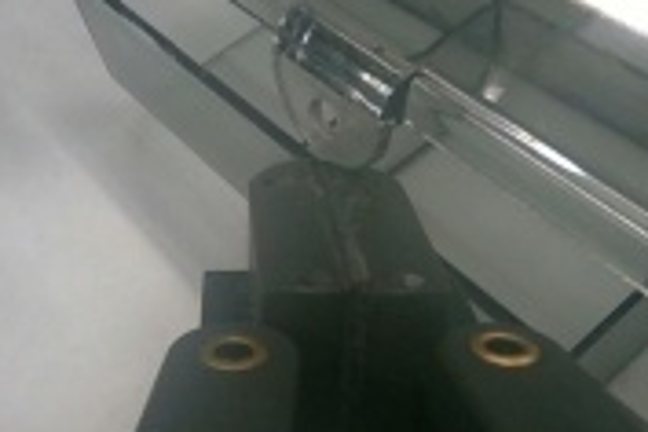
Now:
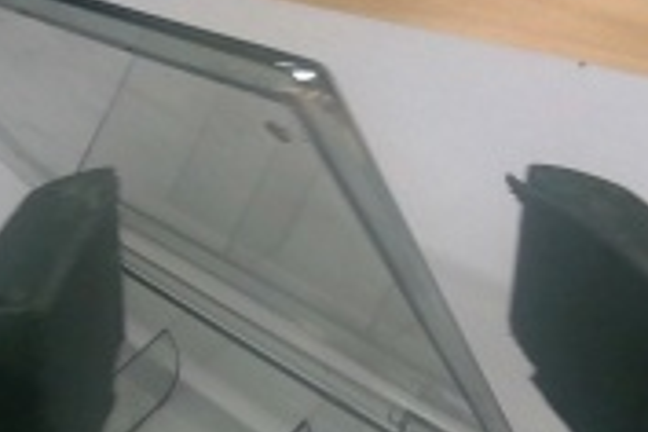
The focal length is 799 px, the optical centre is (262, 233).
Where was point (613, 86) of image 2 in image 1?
out of view
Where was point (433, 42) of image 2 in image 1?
out of view
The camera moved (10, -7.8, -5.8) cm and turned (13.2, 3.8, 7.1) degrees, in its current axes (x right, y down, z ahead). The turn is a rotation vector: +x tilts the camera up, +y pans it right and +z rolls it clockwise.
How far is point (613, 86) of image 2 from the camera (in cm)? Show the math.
Same point in image 1: out of view, so can't triangulate
Depth by eye ≈ 32.8 cm
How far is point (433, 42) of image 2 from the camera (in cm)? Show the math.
Same point in image 1: out of view, so can't triangulate
Depth by eye ≈ 38.3 cm
